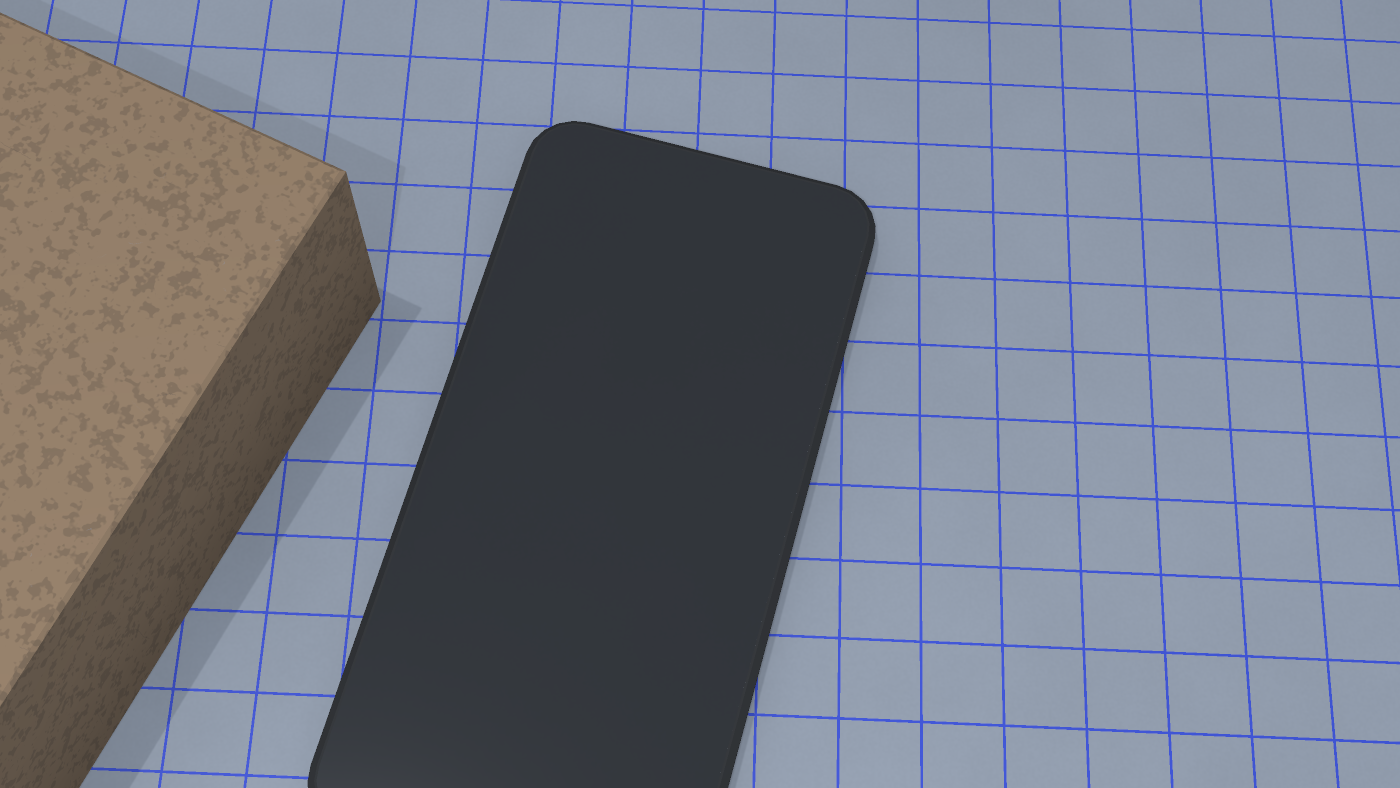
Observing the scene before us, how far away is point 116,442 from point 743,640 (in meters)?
0.125

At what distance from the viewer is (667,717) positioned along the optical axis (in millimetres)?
391

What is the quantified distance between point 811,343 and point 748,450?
27 mm

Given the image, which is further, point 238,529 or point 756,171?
point 756,171

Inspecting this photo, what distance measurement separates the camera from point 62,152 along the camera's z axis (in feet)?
1.245

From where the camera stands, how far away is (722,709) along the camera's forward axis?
15.43 inches

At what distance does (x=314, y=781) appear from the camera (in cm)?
38.4

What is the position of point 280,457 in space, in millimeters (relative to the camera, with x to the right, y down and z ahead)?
(-86, 13, 415)

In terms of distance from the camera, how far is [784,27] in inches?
18.21

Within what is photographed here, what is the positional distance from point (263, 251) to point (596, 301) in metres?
0.079

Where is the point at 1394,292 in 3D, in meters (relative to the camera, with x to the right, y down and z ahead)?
(0.150, -0.022, 0.441)

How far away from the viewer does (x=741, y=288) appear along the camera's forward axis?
42.7 centimetres

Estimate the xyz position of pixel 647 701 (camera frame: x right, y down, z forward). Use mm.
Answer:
(-10, 59, 392)

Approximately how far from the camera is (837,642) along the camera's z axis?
0.406 metres

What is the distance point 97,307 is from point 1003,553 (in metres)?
0.184

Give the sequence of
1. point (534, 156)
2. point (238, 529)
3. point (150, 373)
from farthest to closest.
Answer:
point (534, 156), point (238, 529), point (150, 373)

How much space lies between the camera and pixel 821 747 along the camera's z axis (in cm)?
39.8

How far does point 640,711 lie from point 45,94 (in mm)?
163

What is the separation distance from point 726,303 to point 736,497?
4.3 cm

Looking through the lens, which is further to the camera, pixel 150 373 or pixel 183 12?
pixel 183 12

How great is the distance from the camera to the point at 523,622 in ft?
1.304

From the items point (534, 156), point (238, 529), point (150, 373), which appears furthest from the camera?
point (534, 156)
